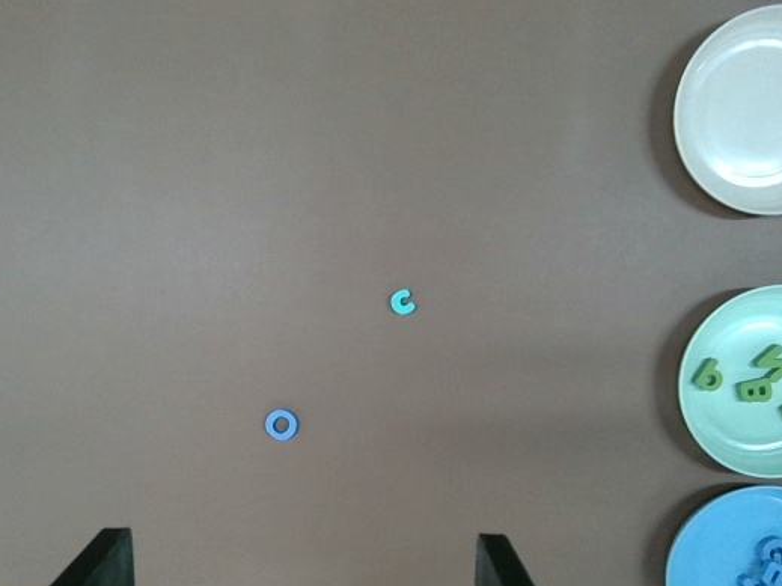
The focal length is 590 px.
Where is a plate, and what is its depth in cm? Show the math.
Location: (748, 97)
Endpoints: (746, 12), (746, 211)
Apparent size = 211 - 12 = 199 px
Real size ~ 19.1 cm
Depth = focal length * real size / apparent size = 590 * 19.1 / 199 = 56.6 cm
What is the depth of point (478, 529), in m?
0.630
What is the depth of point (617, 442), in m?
0.620
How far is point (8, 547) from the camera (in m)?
0.641
